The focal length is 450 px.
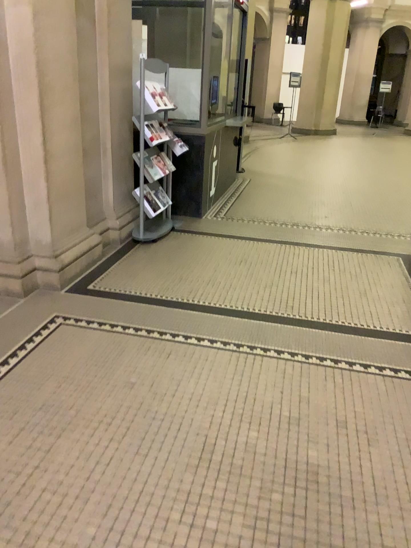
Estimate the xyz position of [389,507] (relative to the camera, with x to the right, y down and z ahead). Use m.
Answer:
(0.69, 0.90, 1.70)

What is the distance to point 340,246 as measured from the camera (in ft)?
14.9

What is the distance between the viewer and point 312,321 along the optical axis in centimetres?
303

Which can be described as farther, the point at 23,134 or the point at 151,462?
the point at 23,134

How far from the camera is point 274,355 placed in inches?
104

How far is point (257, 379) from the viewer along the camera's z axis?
241 cm

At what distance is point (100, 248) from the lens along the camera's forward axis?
4.03 meters

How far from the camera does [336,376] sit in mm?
2445

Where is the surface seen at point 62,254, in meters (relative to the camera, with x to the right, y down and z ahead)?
(-1.06, -0.10, 3.37)

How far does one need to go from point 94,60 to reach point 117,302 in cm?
192

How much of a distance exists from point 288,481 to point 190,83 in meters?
4.29

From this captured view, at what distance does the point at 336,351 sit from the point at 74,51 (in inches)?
106

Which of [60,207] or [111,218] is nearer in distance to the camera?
[60,207]

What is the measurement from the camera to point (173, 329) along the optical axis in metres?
2.87

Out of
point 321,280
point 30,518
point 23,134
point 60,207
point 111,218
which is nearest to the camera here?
point 30,518

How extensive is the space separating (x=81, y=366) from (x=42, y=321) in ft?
1.91

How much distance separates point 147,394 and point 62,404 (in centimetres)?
41

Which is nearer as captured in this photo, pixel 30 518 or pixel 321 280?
pixel 30 518

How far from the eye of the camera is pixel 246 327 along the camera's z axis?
2.93 m

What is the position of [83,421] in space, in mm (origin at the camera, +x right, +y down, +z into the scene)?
(-547, 694, 2051)

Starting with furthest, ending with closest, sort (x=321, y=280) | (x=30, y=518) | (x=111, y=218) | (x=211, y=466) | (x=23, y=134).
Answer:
1. (x=111, y=218)
2. (x=321, y=280)
3. (x=23, y=134)
4. (x=211, y=466)
5. (x=30, y=518)

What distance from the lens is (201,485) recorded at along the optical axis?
1.75 metres

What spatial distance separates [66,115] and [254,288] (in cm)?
186
